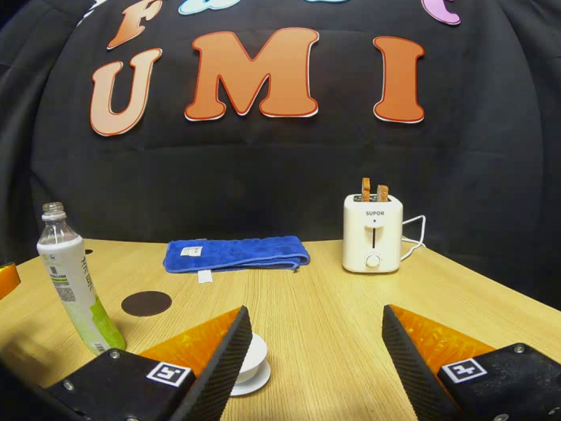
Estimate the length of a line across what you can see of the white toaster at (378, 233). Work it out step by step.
Real span: about 12.7 cm
Edge pixels: (343, 232), (402, 234)
Apparent span = sqrt((402 - 343)^2 + (234 - 232)^2) = 59 px
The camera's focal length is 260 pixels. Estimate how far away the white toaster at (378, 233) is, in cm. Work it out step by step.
Distance = focal length * real span / apparent span = 260 * 12.7 / 59 = 56.0 cm
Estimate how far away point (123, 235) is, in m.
0.665
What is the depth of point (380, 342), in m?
0.286
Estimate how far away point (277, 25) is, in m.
0.605
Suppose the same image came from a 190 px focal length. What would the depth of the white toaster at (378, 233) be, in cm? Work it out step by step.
Distance = focal length * real span / apparent span = 190 * 12.7 / 59 = 40.9 cm
